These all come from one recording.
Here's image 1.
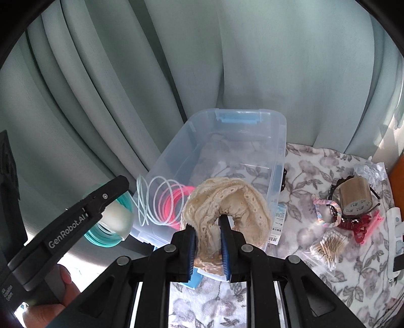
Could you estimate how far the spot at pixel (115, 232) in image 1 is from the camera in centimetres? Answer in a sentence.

The camera's distance to the spot at pixel (115, 232) in image 1 comes out to 14.0 cm.

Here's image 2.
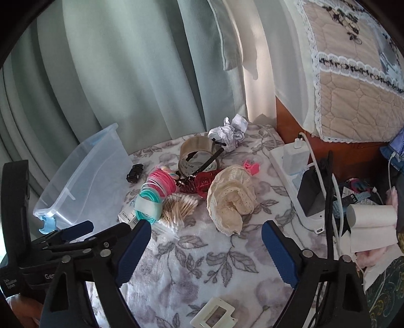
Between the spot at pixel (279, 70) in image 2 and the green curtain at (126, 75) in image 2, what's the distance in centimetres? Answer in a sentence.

The segment joining the spot at pixel (279, 70) in image 2 and the green curtain at (126, 75) in image 2 has a length of 39.3 cm.

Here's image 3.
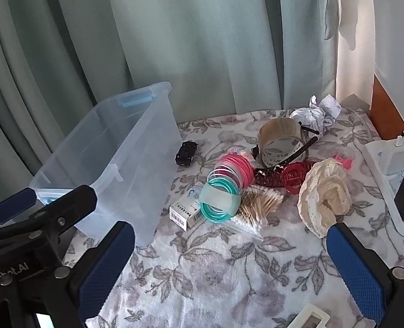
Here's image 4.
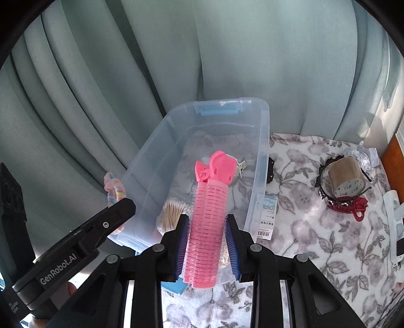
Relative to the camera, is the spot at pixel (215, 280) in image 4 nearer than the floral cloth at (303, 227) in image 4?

Yes

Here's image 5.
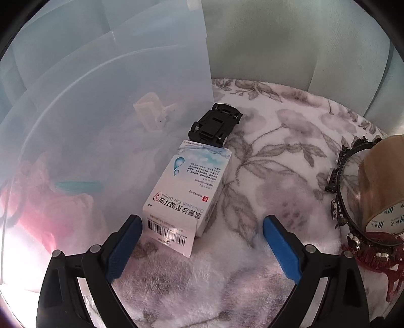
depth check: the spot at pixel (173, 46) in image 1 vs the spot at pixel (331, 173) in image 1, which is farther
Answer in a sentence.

Between the spot at pixel (173, 46) in image 1 and the spot at pixel (331, 173) in image 1, the one lying at greater depth is the spot at pixel (331, 173) in image 1.

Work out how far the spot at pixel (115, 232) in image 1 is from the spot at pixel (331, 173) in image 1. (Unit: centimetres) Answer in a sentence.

The actual distance between the spot at pixel (115, 232) in image 1 and the spot at pixel (331, 173) in image 1 is close to 47.3 cm.

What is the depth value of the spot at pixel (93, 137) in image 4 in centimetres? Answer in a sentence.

Relative to the camera, the spot at pixel (93, 137) in image 4 sits at a depth of 20.8 cm.

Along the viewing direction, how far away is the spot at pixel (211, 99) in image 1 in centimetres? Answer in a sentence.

The camera's distance to the spot at pixel (211, 99) in image 1 comes out to 39.3 cm.

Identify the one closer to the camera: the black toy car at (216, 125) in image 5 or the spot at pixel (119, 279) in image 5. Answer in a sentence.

Depth-wise, of the black toy car at (216, 125) in image 5 and the spot at pixel (119, 279) in image 5, the nearer is the spot at pixel (119, 279) in image 5.

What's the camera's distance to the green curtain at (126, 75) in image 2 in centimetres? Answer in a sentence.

The picture puts the green curtain at (126, 75) in image 2 at a depth of 32.4 cm.

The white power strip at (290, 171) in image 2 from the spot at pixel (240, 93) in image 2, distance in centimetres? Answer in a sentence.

distance from the white power strip at (290, 171) in image 2 to the spot at pixel (240, 93) in image 2 is roughly 27.4 cm

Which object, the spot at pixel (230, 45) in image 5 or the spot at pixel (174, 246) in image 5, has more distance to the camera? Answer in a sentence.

As for the spot at pixel (230, 45) in image 5 and the spot at pixel (174, 246) in image 5, the farther away is the spot at pixel (230, 45) in image 5.

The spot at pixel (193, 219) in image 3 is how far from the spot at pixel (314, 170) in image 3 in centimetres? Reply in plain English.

Straight-line distance, the spot at pixel (314, 170) in image 3 to the spot at pixel (193, 219) in image 3: 20.1 cm.

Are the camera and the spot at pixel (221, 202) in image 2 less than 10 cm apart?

No

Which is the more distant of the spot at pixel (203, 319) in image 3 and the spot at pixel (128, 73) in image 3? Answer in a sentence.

From the camera's viewpoint, the farther of the spot at pixel (203, 319) in image 3 and the spot at pixel (128, 73) in image 3 is the spot at pixel (128, 73) in image 3.

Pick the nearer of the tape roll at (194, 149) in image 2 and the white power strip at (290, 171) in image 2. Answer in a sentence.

When the tape roll at (194, 149) in image 2 and the white power strip at (290, 171) in image 2 are compared by distance to the camera, the closer is the white power strip.

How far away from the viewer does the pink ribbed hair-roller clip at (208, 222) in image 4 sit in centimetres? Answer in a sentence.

The pink ribbed hair-roller clip at (208, 222) in image 4 is at a depth of 11.2 cm.

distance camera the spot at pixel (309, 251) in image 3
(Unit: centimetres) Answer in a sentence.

The depth of the spot at pixel (309, 251) in image 3 is 27.4 cm.

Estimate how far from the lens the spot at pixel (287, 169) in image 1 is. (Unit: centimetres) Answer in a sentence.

Relative to the camera, the spot at pixel (287, 169) in image 1 sits at a depth of 36.7 cm.

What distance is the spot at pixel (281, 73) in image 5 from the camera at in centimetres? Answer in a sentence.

The spot at pixel (281, 73) in image 5 appears at a camera distance of 18.5 cm.

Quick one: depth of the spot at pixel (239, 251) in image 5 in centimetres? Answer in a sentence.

From where the picture was taken, the spot at pixel (239, 251) in image 5 is about 10.5 cm away.

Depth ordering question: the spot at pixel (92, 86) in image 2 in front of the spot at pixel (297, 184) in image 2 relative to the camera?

No

